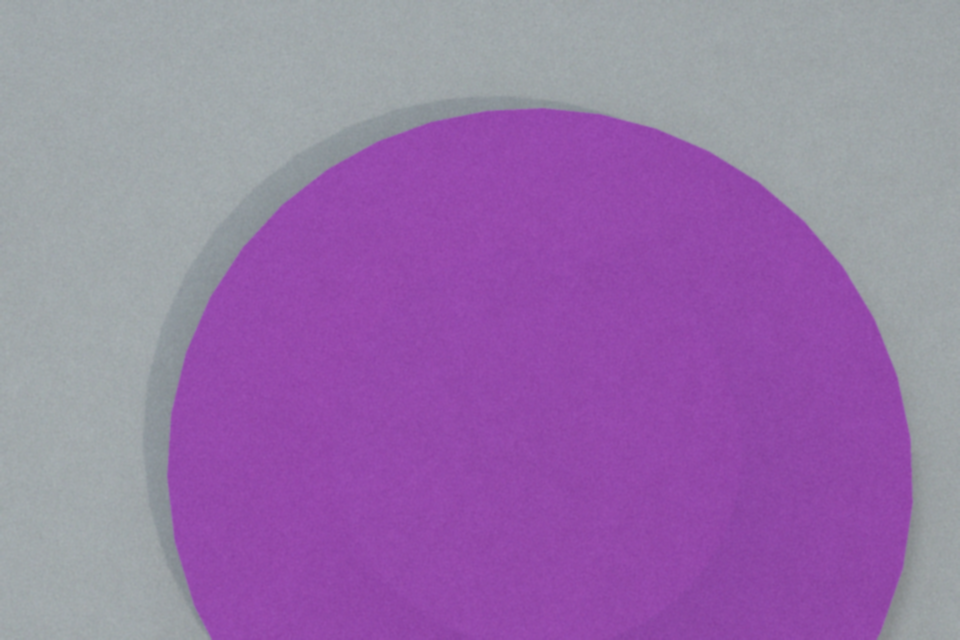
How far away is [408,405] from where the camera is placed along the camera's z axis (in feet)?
0.934

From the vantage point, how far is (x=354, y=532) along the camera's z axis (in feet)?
0.892

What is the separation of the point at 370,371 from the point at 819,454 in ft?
0.434

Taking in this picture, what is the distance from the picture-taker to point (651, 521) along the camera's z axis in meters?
0.272

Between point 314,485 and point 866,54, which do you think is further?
point 866,54

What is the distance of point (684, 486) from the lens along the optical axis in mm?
276

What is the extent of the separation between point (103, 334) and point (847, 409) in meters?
0.224

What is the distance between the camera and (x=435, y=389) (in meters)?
0.286

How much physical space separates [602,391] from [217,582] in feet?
0.397

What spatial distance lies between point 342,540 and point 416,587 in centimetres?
2.5

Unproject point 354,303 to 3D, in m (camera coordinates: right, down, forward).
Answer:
(-0.038, -0.005, 0.293)

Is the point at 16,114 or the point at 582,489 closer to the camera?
the point at 582,489

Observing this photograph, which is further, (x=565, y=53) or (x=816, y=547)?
(x=565, y=53)

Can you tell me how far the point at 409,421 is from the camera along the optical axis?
11.14 inches

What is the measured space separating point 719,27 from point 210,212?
186 mm

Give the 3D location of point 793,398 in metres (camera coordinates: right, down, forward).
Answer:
(0.091, 0.023, 0.279)

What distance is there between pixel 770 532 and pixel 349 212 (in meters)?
0.156

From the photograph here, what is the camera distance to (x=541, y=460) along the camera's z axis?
27.9 cm

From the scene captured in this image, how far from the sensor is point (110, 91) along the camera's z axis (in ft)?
1.076

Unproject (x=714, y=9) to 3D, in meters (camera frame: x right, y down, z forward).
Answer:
(0.083, -0.110, 0.339)

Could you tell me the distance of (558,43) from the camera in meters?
0.334
